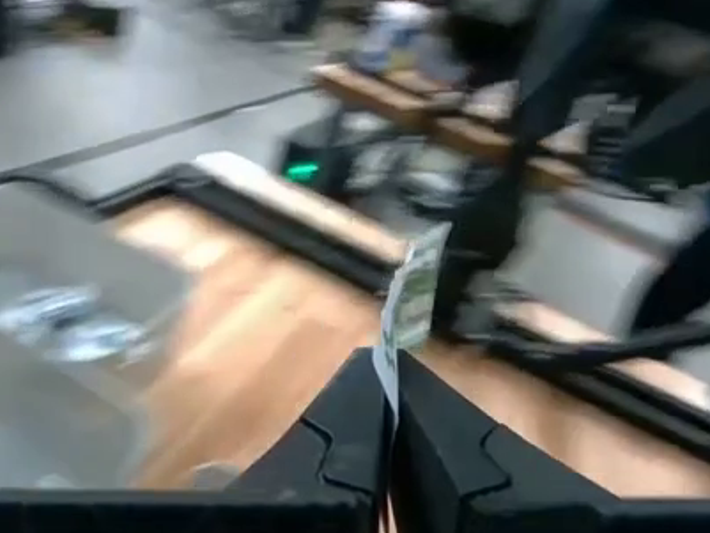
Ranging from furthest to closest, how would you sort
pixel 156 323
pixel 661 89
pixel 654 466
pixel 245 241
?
pixel 245 241
pixel 654 466
pixel 156 323
pixel 661 89

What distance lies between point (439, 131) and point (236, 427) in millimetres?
1335

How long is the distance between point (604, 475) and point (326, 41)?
18.070ft

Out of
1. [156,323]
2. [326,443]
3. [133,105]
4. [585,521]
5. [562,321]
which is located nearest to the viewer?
[585,521]

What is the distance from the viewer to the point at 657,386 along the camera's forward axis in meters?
0.684

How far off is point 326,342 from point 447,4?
1.268 feet

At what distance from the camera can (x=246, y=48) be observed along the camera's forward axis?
5142 mm

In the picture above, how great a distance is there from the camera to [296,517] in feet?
0.111

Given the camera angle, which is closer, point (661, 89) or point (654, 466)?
point (661, 89)

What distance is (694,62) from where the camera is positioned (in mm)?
191

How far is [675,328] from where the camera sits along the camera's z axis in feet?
1.923

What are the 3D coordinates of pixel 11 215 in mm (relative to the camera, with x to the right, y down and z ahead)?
(-290, -43, 469)

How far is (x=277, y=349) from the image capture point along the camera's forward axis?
537mm

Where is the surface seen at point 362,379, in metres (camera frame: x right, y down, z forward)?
(0.001, 0.018, 0.091)

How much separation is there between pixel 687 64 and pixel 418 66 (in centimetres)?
179.0

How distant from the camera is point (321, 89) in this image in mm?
1743

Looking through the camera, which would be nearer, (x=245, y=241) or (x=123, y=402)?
(x=123, y=402)

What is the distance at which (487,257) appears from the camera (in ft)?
2.004

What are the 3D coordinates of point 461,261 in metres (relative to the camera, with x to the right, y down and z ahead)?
(0.113, -0.005, 0.622)

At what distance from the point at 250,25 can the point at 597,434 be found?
5368 mm

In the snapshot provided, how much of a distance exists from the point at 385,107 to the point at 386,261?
1.055 m

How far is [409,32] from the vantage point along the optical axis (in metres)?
1.815

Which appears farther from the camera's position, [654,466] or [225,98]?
[225,98]
